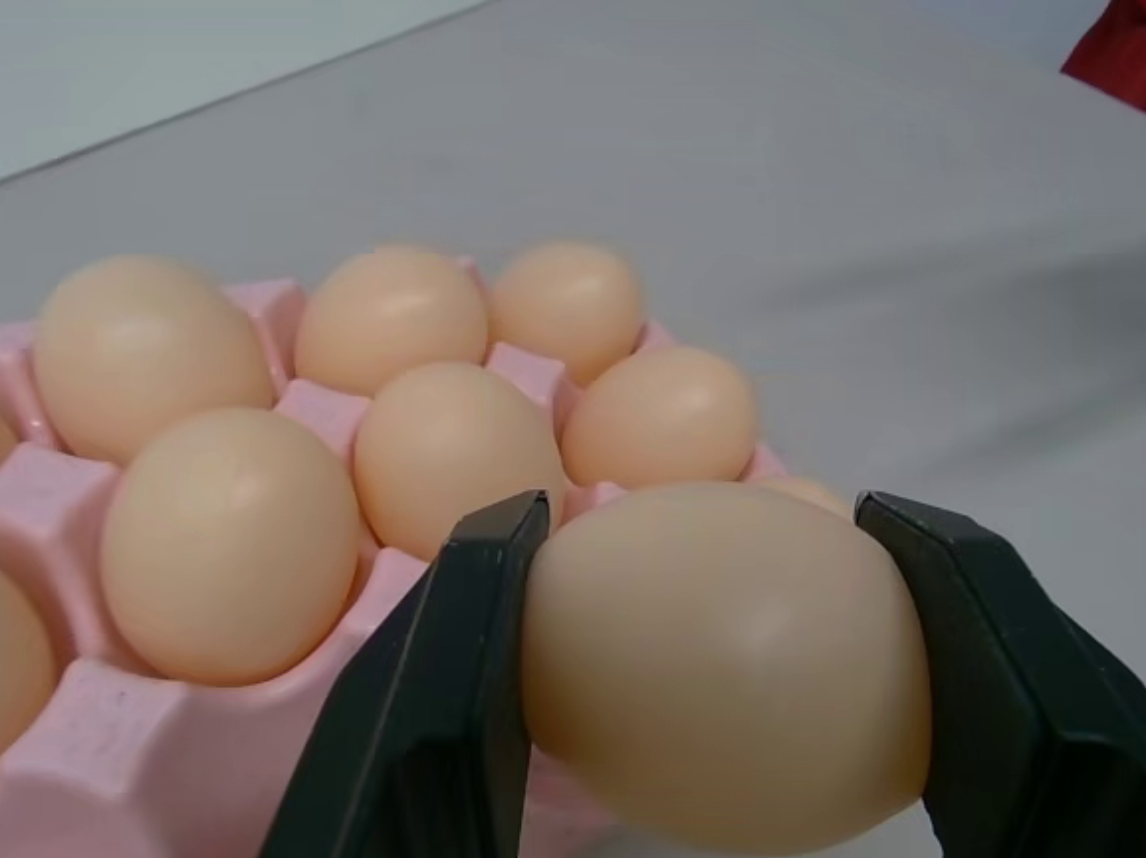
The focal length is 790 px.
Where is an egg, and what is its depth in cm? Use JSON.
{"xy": [229, 536], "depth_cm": 11.2}
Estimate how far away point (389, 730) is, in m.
0.061
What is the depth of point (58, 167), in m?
0.226
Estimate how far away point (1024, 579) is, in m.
0.074
